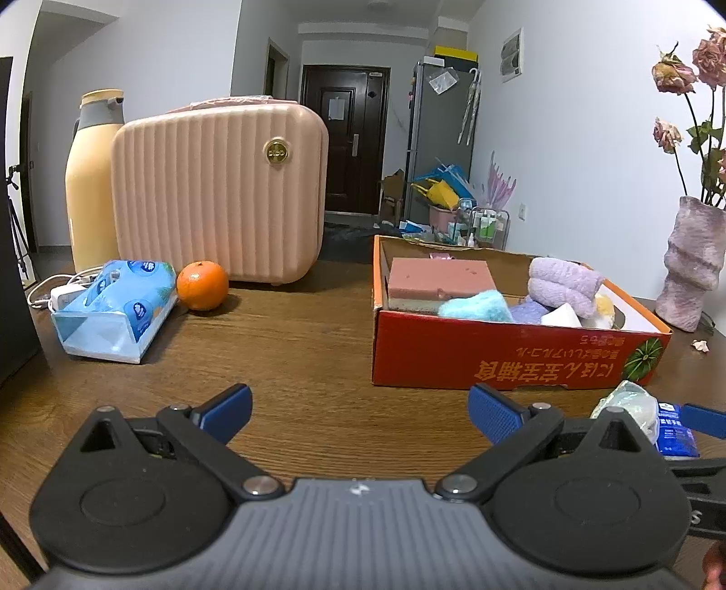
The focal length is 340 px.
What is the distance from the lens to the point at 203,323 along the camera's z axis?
34.8cm

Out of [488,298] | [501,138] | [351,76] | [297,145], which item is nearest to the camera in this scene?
[488,298]

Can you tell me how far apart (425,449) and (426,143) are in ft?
9.607

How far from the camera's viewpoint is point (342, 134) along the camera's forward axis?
4.281 m

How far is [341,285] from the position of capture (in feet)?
1.554

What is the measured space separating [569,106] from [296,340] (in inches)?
62.23

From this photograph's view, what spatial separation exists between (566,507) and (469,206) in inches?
92.47

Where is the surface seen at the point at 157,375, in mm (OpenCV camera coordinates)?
(-183, 65, 260)

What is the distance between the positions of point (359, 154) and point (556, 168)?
3.537 meters

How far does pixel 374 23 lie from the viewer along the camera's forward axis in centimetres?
330.5

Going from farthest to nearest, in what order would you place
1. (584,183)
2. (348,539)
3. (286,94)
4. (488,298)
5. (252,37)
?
(286,94), (252,37), (584,183), (488,298), (348,539)

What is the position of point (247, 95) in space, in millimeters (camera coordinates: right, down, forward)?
(-1000, -1840, 2475)

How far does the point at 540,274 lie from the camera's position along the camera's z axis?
34.9cm

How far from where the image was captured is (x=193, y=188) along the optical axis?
37.3 centimetres

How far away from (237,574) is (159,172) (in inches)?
18.03

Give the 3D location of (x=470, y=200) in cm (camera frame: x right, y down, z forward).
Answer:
(75.5, -70.8, 219.2)

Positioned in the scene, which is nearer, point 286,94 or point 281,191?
point 281,191

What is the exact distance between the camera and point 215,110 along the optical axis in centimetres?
33.7

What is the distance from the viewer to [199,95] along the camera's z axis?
6.894ft

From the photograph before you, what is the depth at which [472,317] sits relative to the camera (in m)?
0.253

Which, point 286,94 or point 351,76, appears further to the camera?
point 351,76

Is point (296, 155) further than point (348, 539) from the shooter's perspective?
Yes

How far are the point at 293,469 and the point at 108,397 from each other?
0.579 ft
